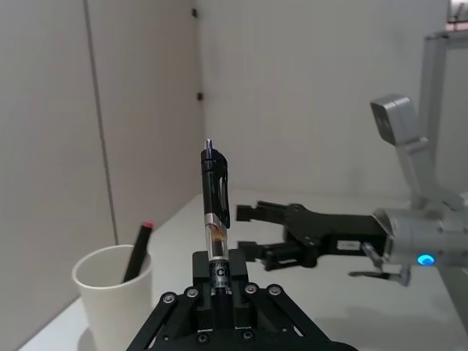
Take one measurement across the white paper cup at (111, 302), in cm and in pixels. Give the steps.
Physical size ≈ 6.9 cm
Endpoints: (85, 311), (151, 289)
Apparent size = √((151 - 85)² + (311 - 289)²) = 70 px
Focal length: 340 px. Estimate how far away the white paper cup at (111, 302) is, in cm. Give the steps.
Distance = focal length × physical size / apparent size = 340 × 6.9 / 70 = 33.5 cm
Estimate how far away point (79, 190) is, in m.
0.487
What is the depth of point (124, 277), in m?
0.383
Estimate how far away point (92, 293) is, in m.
0.331
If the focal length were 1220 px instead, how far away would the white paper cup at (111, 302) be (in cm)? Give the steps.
Distance = focal length × physical size / apparent size = 1220 × 6.9 / 70 = 120.3 cm
